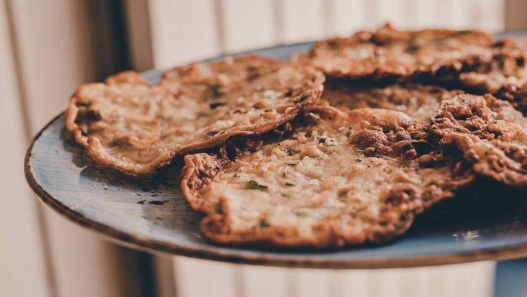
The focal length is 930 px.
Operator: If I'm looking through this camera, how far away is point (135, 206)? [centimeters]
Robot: 34.6 centimeters
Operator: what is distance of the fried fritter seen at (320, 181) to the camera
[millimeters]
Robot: 339 millimeters
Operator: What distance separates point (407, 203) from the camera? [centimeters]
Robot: 32.0 centimeters
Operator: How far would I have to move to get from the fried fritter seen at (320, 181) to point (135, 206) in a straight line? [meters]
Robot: 0.069 meters
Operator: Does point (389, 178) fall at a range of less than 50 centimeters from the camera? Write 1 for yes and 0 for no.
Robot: 1
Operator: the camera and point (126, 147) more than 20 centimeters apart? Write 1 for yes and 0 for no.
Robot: 1
